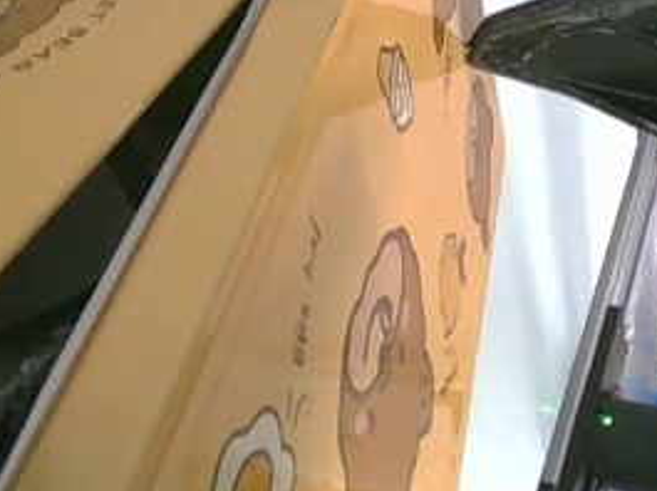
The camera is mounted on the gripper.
- What is the depth value of point column 33, row 378? A rough figure will do.
- 10 cm
- how far away is point column 28, row 142 from the camera in this shot
A rough figure will do.
- 12 cm
- What's the distance from my viewpoint to point column 467, row 207? A rough figure will do.
- 22 cm
- How far off is point column 132, row 340 from whoever took this picture? A rough figure will do.
- 10 cm
- Measure how far point column 28, row 142 and point column 33, row 378 are from each other. A rough figure will do.
- 4 cm
- In this image, which is closer: point column 422, row 115 or point column 593, row 241?
- point column 422, row 115
- So how far away from us is point column 596, row 472 in this picture? A rough figure will do.
- 66 cm
- Estimate the real-world distance between point column 593, row 241 and point column 596, row 472. A rough figure will do.
- 15 cm
